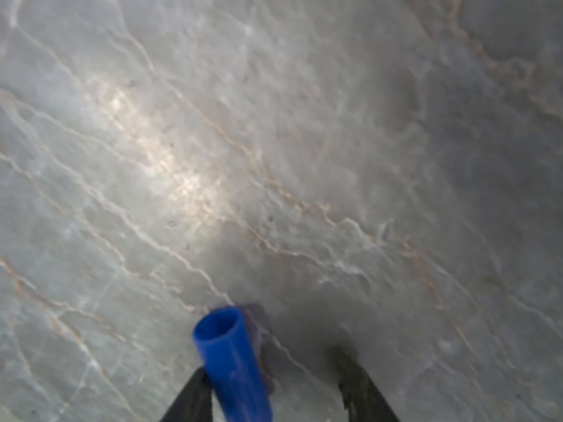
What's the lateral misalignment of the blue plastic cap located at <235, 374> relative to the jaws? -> 1.1 centimetres to the left
